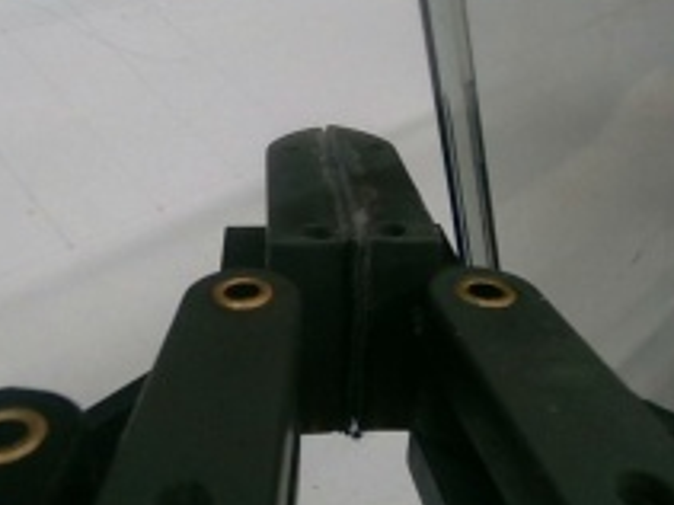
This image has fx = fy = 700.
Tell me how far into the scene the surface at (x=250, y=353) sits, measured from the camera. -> 68 mm
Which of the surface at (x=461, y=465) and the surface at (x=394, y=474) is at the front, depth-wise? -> the surface at (x=461, y=465)
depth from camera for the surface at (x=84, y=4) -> 268 mm
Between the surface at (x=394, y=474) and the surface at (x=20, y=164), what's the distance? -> 142 mm
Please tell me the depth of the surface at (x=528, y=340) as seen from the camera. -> 72 mm
